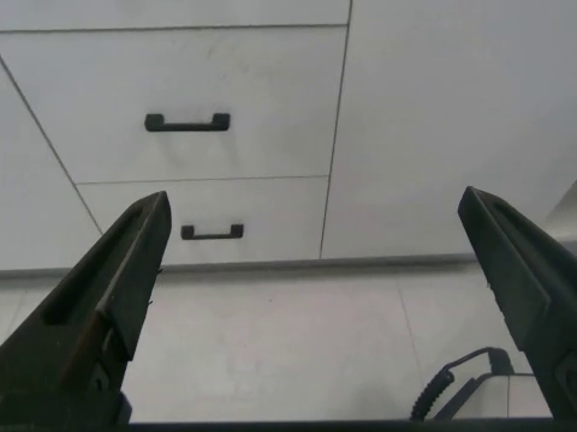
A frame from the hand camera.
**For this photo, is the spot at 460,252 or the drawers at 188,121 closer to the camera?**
the drawers at 188,121

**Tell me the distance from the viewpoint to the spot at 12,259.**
73.9 cm

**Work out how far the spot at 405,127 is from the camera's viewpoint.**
53.3 cm

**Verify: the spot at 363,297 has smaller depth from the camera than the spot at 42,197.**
no

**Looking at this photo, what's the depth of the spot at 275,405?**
68.4 cm

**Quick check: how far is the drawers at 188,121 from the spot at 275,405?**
49.8 cm

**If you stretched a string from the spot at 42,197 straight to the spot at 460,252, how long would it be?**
74.7 cm

